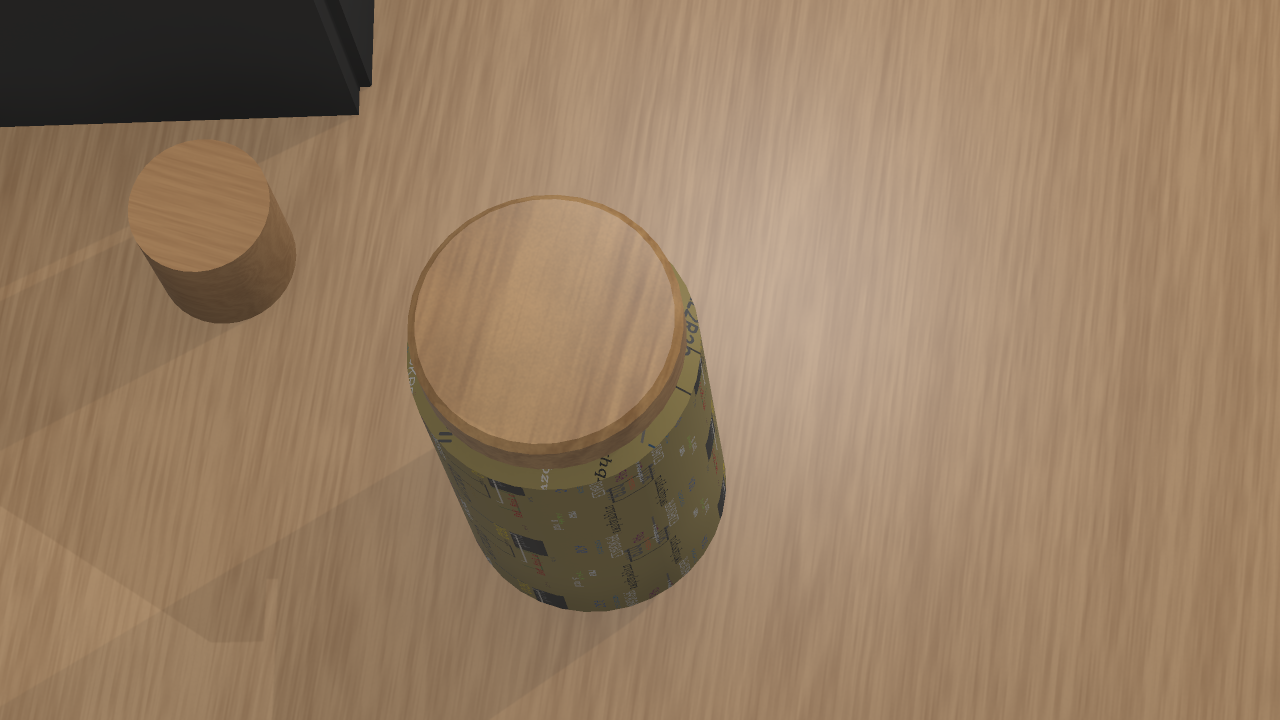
How wide does the jar at (569, 401) measure in millimetres? No need to be exact.
That'd be about 69 mm.
How far into the scene is the jar at (569, 401), counting from the camera in millimetres? No need to be exact.
Close to 756 mm.
Longest visible extent of the cylinder at (212, 231) in millimetres? No need to be exact.
About 54 mm.
is the cylinder at (212, 231) thinner than 80 mm across
True or false?
true
how far away is the cylinder at (212, 231) from the camera in this shot
Give it in millimetres. No need to be exact.
Somewhere near 883 mm.
